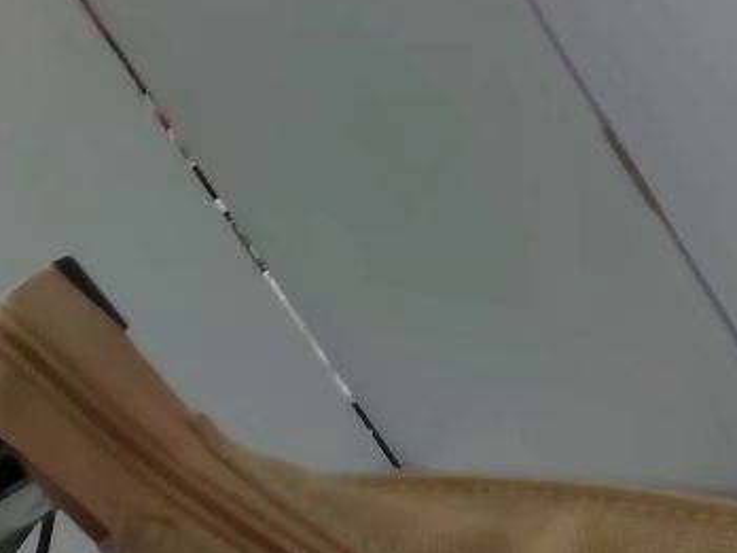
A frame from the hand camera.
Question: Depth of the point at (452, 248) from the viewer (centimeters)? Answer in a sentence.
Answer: It's about 75.1 centimetres away.

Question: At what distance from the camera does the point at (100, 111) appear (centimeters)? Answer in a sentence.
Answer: It's 89.7 centimetres away.

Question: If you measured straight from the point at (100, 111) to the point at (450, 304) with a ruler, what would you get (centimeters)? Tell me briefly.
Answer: About 29.5 centimetres, straight-line.

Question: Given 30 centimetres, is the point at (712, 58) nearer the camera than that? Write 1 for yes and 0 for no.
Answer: 0

